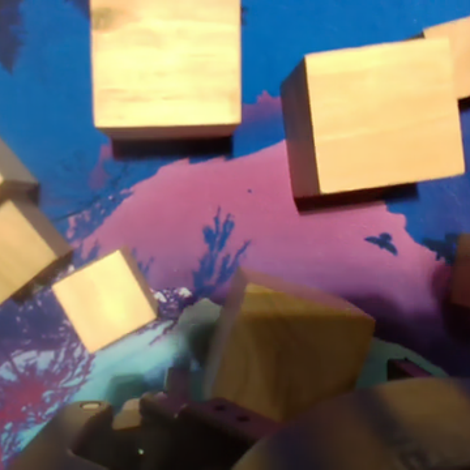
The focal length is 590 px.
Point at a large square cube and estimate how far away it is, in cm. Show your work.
Position in the image: (166, 41)
Opposite edges: (93, 69), (240, 69)
Size in pixels = 240 - 93 = 147 px
True size ≈ 5.0 cm
Distance from the camera = focal length * true size / size in pixels = 590 * 5.0 / 147 = 20.1 cm
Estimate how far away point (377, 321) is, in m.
0.26
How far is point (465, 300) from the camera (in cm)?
24.1
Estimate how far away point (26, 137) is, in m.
0.25
